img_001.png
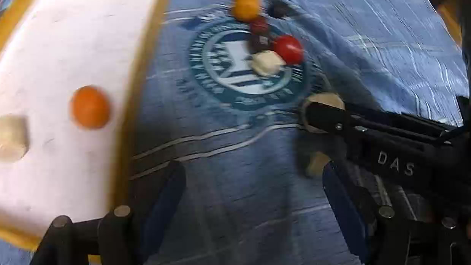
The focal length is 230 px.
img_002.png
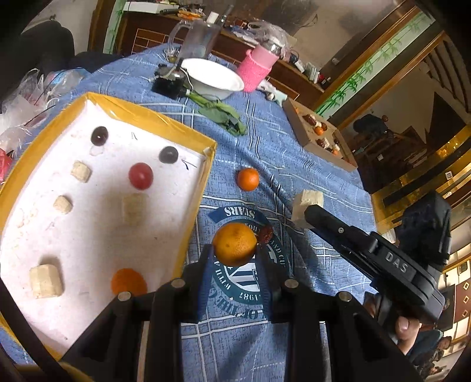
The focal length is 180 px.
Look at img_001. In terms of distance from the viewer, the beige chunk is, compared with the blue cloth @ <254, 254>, farther.
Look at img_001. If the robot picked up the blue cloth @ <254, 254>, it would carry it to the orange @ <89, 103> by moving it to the left in the frame.
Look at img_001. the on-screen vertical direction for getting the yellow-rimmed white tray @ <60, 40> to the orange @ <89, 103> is down
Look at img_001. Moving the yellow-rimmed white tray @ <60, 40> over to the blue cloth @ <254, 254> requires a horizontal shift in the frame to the right.
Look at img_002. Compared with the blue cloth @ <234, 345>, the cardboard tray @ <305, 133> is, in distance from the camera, farther.
